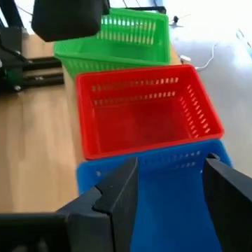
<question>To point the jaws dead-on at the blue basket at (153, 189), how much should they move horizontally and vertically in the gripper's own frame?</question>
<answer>left: 0.9 centimeters / down: 11.2 centimeters</answer>
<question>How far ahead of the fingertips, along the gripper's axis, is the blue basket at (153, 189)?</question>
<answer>13.5 centimeters</answer>
